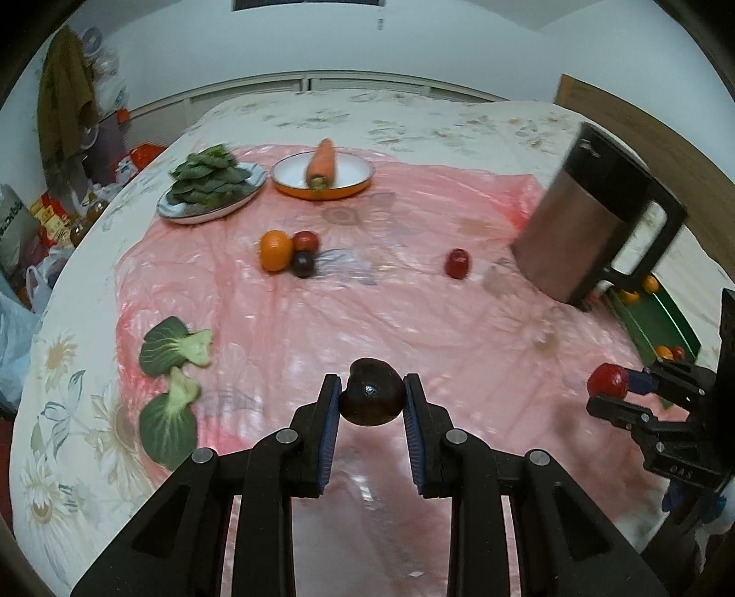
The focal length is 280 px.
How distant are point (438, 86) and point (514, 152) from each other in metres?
1.306

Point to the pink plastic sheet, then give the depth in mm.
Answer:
(391,294), 287 mm

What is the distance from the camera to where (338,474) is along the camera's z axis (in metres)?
0.177

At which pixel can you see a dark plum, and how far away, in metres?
(302, 264), 0.287 metres

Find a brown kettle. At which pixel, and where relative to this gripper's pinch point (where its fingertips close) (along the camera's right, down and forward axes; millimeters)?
[584, 220], offset (263, -143, 126)

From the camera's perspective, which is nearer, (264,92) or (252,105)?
(252,105)

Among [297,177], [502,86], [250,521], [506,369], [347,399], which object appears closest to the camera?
[250,521]

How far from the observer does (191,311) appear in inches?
9.38

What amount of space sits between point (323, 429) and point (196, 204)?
42.1 centimetres

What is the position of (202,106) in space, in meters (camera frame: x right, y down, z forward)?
(-1.095, -1.339, 1.246)

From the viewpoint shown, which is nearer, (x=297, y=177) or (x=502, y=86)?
(x=297, y=177)

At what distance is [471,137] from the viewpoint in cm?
73.6

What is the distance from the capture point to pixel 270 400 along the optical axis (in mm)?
206

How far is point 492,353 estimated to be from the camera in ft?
0.820

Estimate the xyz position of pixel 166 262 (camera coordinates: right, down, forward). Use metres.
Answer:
(-0.246, -0.057, 0.274)

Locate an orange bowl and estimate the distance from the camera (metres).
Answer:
(351, 173), 0.444 metres

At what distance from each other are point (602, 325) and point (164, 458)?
0.525 metres

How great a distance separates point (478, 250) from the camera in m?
0.354

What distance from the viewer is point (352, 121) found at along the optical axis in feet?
2.272

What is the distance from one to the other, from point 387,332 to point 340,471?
0.129 m

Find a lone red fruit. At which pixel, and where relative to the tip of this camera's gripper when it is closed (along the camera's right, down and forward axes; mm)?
(458, 264), offset (102, -86, 176)

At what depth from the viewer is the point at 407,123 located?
2.392ft
